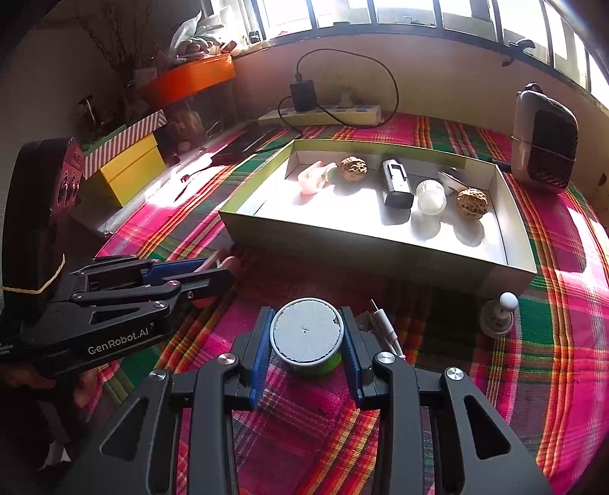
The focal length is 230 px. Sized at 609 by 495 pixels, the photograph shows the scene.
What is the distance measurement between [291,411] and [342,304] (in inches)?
2.94

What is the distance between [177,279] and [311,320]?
0.09 meters

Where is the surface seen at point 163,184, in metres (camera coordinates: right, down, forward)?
(-0.267, -0.137, 0.379)

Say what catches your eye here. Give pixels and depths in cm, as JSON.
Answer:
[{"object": "grey-white lid", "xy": [307, 335], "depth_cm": 10.2}, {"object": "box", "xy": [381, 244], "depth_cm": 13.4}]

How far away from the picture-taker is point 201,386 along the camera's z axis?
0.06 meters

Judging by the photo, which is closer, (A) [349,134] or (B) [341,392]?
(B) [341,392]

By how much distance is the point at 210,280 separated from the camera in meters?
0.15

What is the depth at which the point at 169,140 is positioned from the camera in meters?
0.49

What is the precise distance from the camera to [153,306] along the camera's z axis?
0.308 ft

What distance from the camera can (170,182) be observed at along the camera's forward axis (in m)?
0.36

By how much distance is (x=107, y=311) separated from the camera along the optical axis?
78mm

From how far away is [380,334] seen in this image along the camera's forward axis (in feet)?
0.39

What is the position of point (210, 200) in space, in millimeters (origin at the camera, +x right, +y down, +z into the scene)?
(-119, -70, 280)

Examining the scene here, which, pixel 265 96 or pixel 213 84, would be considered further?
pixel 265 96

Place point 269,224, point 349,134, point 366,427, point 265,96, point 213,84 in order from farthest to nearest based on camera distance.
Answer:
point 265,96 → point 213,84 → point 349,134 → point 269,224 → point 366,427

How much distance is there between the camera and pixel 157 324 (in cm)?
9.5

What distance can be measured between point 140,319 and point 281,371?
8.4 centimetres

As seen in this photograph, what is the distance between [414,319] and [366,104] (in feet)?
1.65
